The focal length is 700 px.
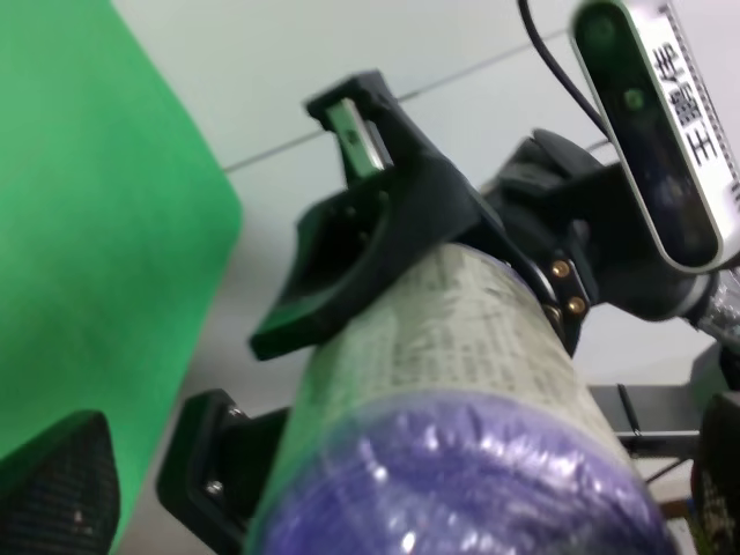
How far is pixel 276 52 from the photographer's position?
667 mm

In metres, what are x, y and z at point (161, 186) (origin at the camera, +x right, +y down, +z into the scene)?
(-0.169, -0.071, 0.572)

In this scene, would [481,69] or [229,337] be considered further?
[229,337]

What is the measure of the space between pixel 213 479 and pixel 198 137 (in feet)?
1.091

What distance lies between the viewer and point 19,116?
44.7 cm

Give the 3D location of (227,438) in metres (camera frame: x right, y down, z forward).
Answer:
(-0.099, 0.115, 0.492)

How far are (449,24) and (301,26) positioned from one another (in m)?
0.140

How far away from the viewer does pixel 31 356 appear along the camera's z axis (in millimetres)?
404

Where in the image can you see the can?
(464, 382)

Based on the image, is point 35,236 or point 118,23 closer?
point 35,236

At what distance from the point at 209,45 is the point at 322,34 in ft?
0.341

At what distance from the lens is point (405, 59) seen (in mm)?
688

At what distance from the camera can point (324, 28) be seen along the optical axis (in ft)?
2.165

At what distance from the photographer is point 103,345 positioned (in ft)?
1.515

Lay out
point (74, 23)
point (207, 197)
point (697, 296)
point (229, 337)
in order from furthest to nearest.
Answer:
point (229, 337), point (207, 197), point (74, 23), point (697, 296)

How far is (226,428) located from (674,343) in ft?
2.121

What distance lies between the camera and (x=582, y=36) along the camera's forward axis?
0.218 m

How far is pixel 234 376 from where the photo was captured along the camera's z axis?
2.872 ft
